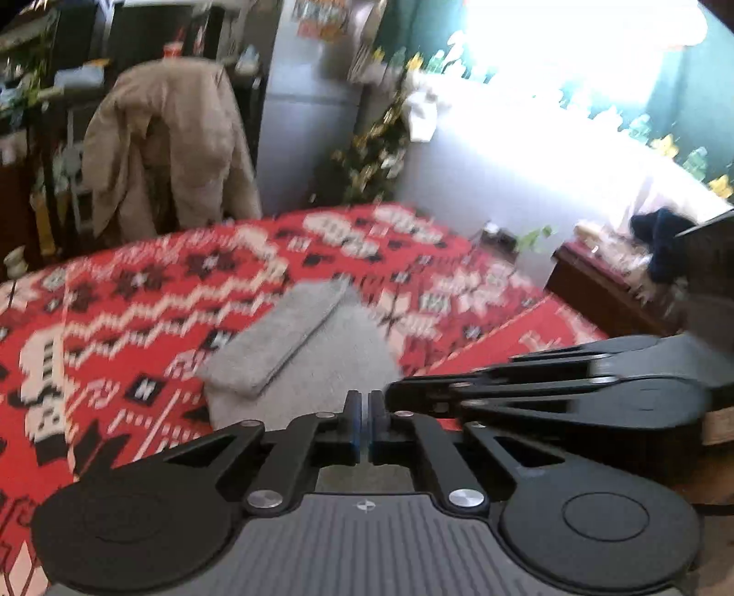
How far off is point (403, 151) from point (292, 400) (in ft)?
4.738

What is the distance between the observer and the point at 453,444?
0.081 m

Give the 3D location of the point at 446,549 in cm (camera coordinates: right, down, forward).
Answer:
(1.3, 3.7, 4.5)

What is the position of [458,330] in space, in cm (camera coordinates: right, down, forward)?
(8.9, 1.0, 32.4)

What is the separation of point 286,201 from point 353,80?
0.678 metres

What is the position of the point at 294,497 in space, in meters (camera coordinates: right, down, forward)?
(-0.014, 0.033, 0.057)

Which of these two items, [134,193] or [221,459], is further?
[134,193]

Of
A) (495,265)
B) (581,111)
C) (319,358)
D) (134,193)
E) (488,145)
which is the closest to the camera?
(319,358)

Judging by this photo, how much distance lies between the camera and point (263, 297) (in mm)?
307

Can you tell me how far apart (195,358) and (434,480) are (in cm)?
22.1

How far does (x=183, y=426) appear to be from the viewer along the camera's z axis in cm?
18.7

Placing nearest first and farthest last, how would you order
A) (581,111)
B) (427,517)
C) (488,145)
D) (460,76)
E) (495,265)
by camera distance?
(427,517) → (495,265) → (581,111) → (460,76) → (488,145)

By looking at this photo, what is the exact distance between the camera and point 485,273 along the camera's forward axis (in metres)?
0.437

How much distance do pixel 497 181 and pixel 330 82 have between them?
0.895 metres

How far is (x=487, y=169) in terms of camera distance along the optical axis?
1131 millimetres

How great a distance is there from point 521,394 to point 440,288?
0.943 feet

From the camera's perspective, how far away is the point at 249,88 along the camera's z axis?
44.81 inches

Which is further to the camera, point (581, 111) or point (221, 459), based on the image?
point (581, 111)

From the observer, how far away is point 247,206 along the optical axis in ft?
3.363

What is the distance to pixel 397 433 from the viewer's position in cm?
10.0

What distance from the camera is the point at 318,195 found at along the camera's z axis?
1.608 m

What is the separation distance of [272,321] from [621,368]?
0.205 m
